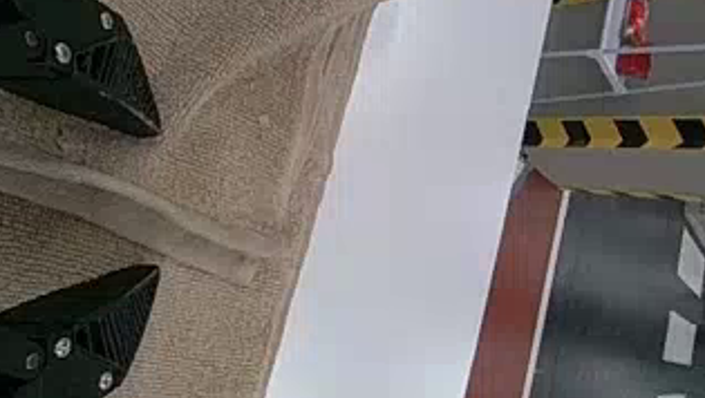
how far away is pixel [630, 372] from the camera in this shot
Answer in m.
~4.376 m
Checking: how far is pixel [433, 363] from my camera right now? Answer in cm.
~37.9 cm
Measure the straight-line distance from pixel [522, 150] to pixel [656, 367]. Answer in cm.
~431.4 cm
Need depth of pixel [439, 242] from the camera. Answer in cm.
~36.9 cm
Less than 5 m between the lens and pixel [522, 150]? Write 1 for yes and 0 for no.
1
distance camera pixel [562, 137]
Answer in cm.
~202.8 cm
